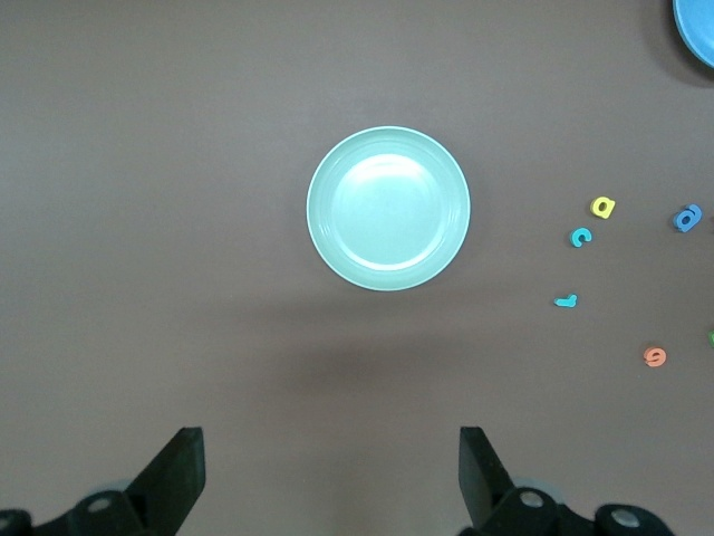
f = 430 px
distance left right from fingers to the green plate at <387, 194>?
4.3 centimeters right
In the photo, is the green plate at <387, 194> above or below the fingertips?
above
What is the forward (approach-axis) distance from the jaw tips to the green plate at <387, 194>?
38.7 centimeters
